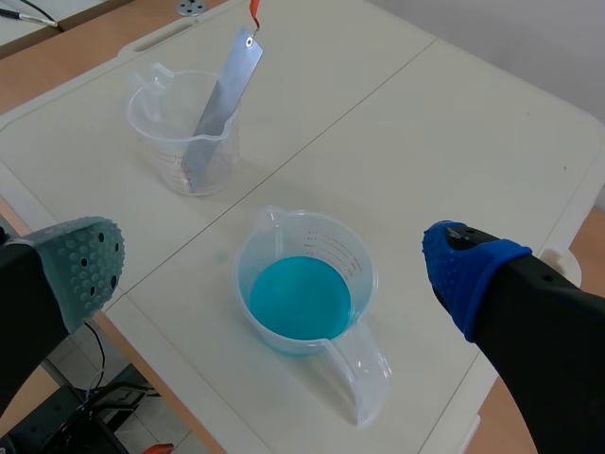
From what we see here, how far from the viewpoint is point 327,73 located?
0.480 metres

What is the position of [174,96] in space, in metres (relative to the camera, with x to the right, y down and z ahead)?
(-0.124, -0.120, 0.343)

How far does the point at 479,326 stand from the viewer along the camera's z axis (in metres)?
0.094

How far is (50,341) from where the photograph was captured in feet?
0.285

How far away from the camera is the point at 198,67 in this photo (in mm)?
466

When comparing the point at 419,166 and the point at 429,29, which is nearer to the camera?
the point at 419,166

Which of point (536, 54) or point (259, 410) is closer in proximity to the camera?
point (259, 410)

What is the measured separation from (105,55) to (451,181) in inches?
30.96

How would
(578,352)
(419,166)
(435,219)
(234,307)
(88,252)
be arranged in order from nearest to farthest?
(578,352)
(88,252)
(234,307)
(435,219)
(419,166)

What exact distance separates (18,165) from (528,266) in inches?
18.05

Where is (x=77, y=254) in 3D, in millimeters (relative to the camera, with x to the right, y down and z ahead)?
(-57, 7, 91)

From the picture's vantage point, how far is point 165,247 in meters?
0.339

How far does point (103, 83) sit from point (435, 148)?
1.313 feet

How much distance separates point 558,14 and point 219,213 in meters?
0.566

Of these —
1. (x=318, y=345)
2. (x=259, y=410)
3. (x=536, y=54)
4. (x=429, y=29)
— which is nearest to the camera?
(x=318, y=345)

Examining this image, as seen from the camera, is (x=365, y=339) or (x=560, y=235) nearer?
(x=365, y=339)

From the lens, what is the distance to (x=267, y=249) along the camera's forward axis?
281 millimetres

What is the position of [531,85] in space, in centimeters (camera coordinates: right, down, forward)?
(30.2, -18.8, 49.4)

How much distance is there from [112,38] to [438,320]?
2.977 feet

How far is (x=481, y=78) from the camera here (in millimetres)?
493

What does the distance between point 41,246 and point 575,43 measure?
70.5cm

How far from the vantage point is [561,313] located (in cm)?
6.8

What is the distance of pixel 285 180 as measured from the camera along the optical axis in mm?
388
